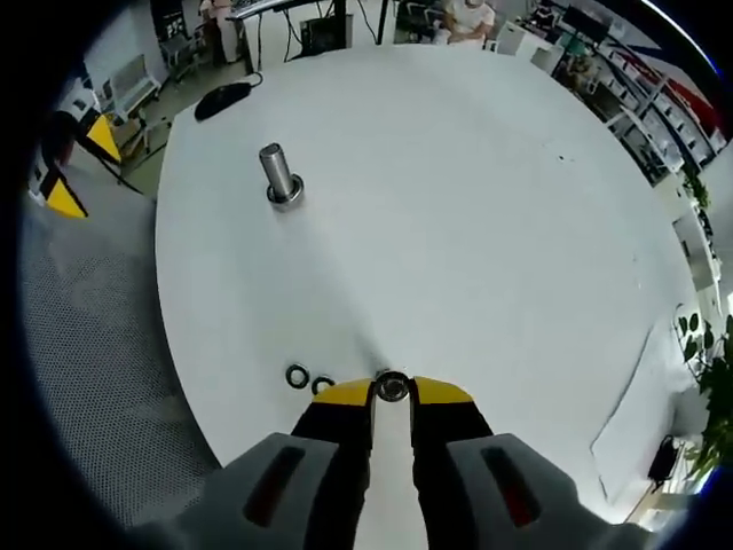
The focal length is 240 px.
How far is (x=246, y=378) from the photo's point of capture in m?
0.16

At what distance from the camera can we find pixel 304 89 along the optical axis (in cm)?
29.5

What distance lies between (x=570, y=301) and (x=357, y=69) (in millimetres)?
500

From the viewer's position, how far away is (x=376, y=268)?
0.20 meters

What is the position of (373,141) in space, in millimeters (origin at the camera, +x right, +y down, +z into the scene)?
(-11, -155, 253)

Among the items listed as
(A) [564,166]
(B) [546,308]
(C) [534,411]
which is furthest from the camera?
(A) [564,166]

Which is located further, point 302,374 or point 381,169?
point 381,169

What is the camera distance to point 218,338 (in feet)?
0.55

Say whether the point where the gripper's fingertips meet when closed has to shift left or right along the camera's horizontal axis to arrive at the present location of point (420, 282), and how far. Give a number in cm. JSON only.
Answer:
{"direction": "right", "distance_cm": 2.0}

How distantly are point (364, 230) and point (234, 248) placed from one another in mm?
126

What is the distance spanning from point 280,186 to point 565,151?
1.518ft

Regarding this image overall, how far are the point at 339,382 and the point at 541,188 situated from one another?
0.32 m

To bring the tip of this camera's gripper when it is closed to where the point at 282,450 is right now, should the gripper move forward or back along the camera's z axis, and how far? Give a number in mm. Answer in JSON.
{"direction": "back", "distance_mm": 78}

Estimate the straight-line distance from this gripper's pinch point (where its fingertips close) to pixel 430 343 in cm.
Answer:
6.1

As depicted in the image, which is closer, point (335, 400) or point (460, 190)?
point (335, 400)

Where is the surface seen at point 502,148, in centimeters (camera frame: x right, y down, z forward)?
(16.6, -17.5, 27.5)

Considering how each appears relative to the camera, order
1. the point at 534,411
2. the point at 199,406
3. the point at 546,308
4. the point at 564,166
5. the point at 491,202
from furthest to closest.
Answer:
the point at 564,166 > the point at 491,202 > the point at 546,308 > the point at 534,411 > the point at 199,406

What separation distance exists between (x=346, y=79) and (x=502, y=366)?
1.513 feet

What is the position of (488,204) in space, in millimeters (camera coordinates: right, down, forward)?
(113, -74, 235)

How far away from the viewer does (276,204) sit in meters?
0.20

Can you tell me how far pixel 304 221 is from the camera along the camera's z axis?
21.0cm

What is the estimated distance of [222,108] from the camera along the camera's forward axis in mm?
276

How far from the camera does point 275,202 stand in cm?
19.8

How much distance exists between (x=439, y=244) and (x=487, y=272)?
52 millimetres

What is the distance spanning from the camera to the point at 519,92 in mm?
375

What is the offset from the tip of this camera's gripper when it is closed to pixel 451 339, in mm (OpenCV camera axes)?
(44, -2, 58)

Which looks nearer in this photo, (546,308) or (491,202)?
(546,308)
